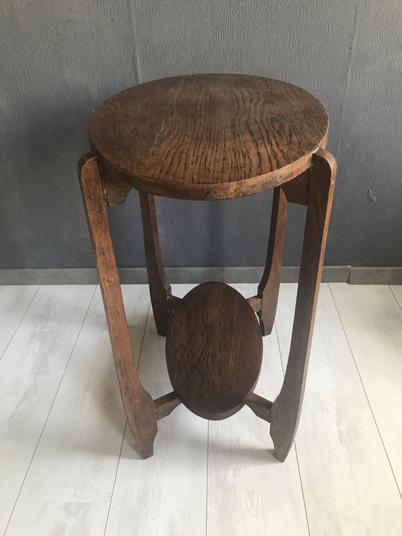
(1) Is the gap between the camera and the oval lower shelf smaller than 3 feet? Write 1 for yes and 0 for no.
Solution: 0
(2) Check whether the distance from the camera to pixel (180, 384) exceeds 3 feet. Write 1 for yes and 0 for no.
Solution: 1
(3) I want to know how far pixel (87, 89) is from the oval lower shelf seen at (213, 350).
Solution: 2.2 feet.
(4) Let me know the depth of pixel (372, 358).
Solution: 5.5 feet.
